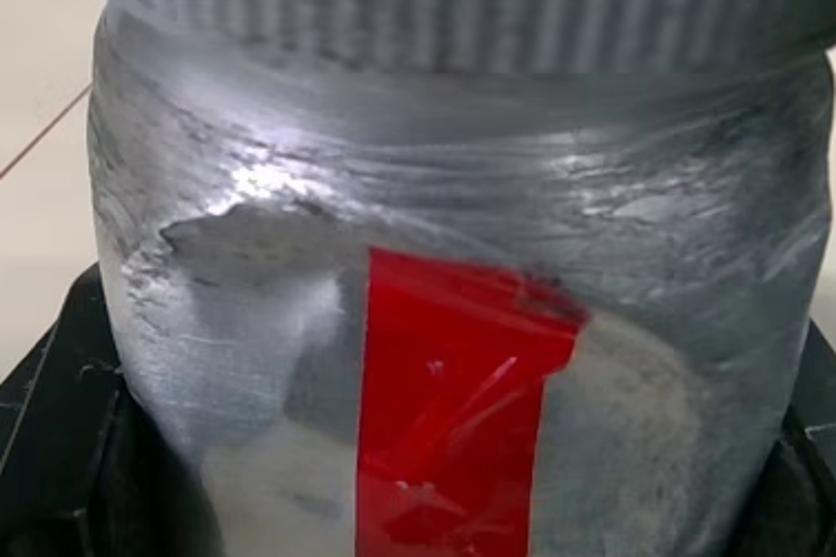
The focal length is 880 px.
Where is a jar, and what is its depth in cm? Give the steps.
Pixel: (462, 380)
Endpoints: (98, 221), (828, 221)
Size in pixels = 828 − 98 = 730 px
Physical size ≈ 4.9 cm
Distance from the camera = focal length × physical size / size in pixels = 880 × 4.9 / 730 = 5.9 cm
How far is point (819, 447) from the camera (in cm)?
6.0
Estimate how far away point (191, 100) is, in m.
0.054
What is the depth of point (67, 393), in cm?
6.5
